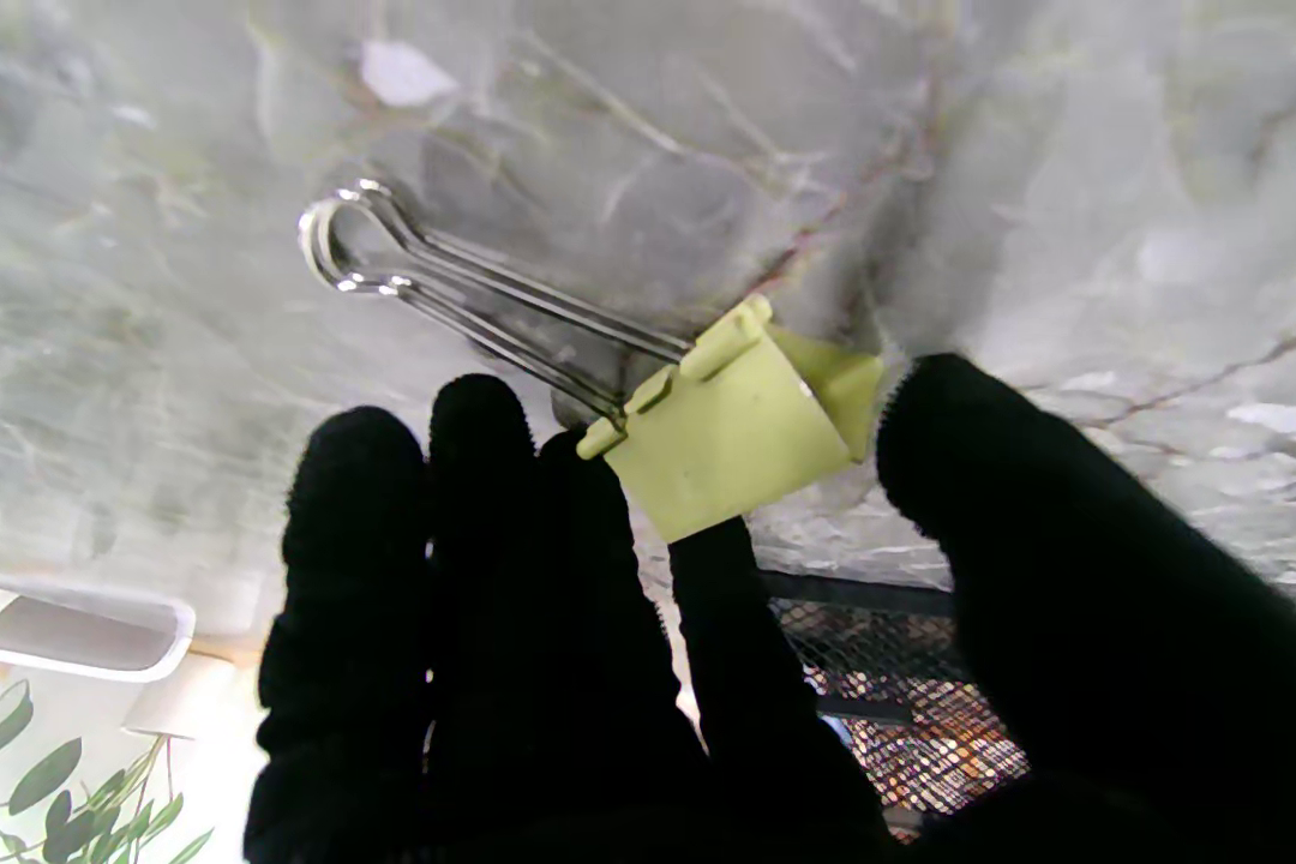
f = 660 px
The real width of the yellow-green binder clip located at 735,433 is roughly 3 centimeters.
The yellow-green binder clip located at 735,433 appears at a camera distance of 10 centimeters.
